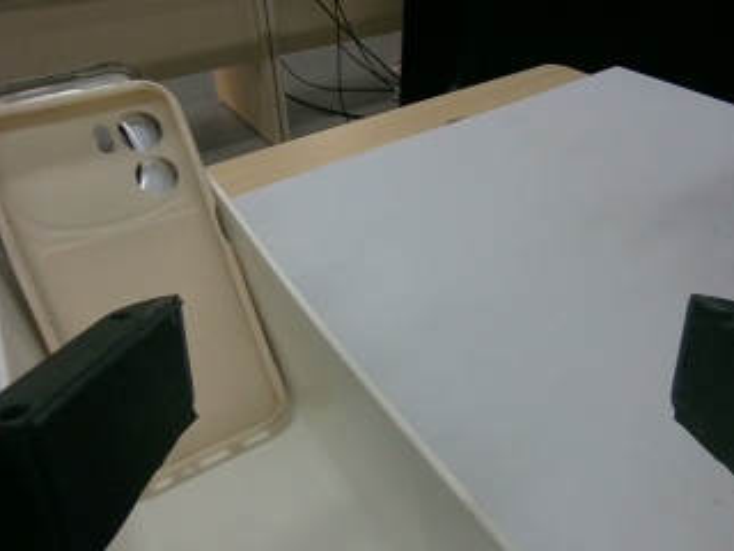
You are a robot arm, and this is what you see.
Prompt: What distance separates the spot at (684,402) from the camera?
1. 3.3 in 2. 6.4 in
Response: 1.

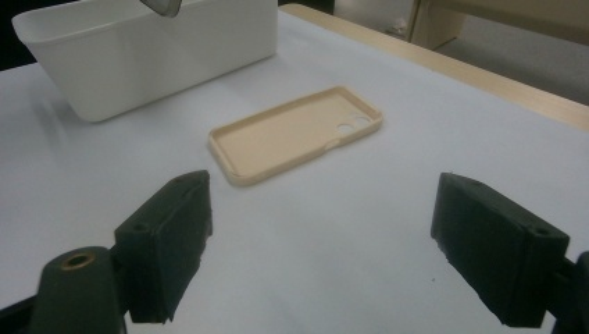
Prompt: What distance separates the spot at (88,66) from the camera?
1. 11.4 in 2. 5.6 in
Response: 1.

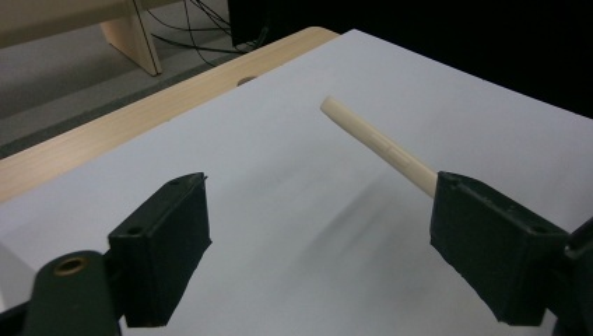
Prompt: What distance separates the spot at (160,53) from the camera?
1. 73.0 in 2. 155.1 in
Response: 1.

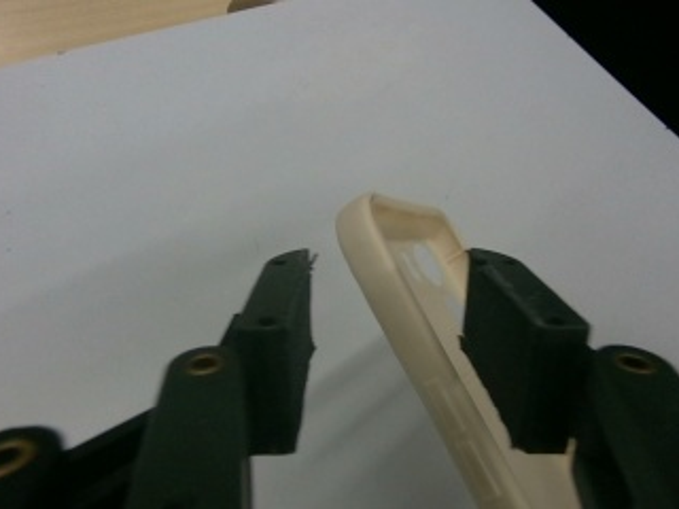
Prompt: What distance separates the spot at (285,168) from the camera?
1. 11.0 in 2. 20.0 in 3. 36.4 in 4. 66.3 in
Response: 1.

